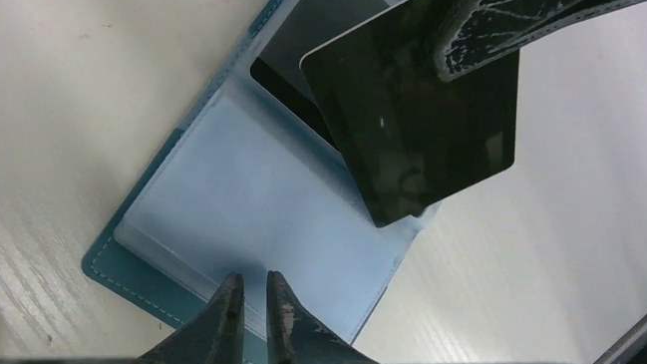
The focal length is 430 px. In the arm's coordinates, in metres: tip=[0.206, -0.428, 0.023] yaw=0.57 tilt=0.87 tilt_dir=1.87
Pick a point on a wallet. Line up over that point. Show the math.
Wallet: pixel (270, 218)
Going straight down, the gripper lands at: (251, 281)
Gap right in the image ≈ 0.007 m
Gap up in the image ≈ 0.023 m
Image right, in the arm's axes = (cos(yaw), sin(yaw)) = (cos(0.57), sin(0.57)) = (0.842, 0.540)
Image up, in the arm's axes = (-sin(yaw), cos(yaw)) = (-0.540, 0.842)
Move = gap right * image right + gap up * image up = 0.007 * (0.842, 0.540) + 0.023 * (-0.540, 0.842) = (-0.007, 0.023) m
Target = tip + move = (0.206, -0.428) + (-0.007, 0.023) = (0.199, -0.405) m
Distance to move = sqrt((-0.007)^2 + 0.023^2) = 0.024 m
Lined up before moving (within 0.02 m)? 0.024 >= 0.02, so no
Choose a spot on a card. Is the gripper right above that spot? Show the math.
Card: pixel (420, 119)
Going straight down, the gripper lands at: (251, 281)
Gap right in the image ≈ 0.042 m
Gap up in the image ≈ 0.052 m
Image right, in the arm's axes = (cos(yaw), sin(yaw)) = (cos(0.57), sin(0.57)) = (0.842, 0.540)
Image up, in the arm's axes = (-sin(yaw), cos(yaw)) = (-0.540, 0.842)
Move = gap right * image right + gap up * image up = 0.042 * (0.842, 0.540) + 0.052 * (-0.540, 0.842) = (0.007, 0.066) m
Target = tip + move = (0.206, -0.428) + (0.007, 0.066) = (0.213, -0.362) m
Distance to move = sqrt(0.007^2 + 0.066^2) = 0.066 m
Lined up (within 0.02 m)? 0.066 >= 0.02, so no
